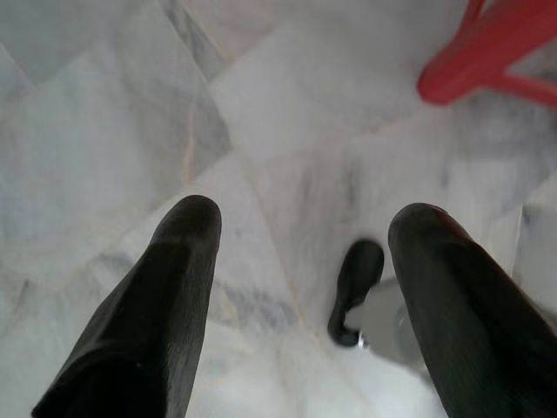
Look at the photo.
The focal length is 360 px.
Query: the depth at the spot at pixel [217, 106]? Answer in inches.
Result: about 26 in
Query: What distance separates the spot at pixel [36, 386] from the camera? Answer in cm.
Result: about 69 cm
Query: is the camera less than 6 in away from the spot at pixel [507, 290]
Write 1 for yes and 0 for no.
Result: 1
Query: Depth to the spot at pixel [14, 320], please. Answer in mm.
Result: about 690 mm
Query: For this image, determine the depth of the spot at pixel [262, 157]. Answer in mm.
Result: about 661 mm
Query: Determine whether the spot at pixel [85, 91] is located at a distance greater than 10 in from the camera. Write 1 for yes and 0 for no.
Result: 1
